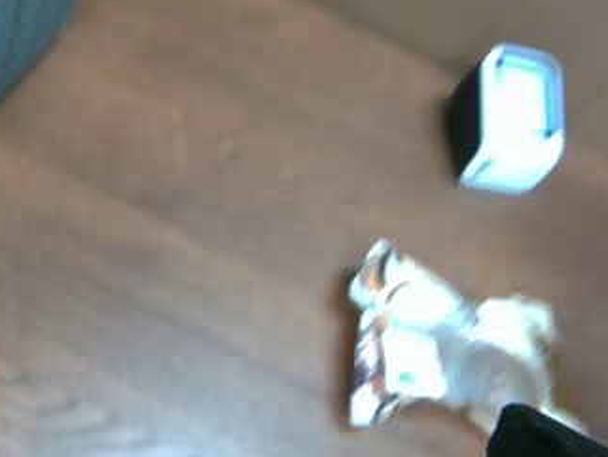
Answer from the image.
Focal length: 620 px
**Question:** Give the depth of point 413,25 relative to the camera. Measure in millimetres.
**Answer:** 755 millimeters

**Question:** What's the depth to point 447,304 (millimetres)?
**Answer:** 561 millimeters

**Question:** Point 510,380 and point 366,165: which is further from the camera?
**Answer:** point 366,165

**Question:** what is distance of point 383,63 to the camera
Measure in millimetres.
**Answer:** 743 millimeters

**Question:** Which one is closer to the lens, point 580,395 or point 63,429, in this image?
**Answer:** point 63,429

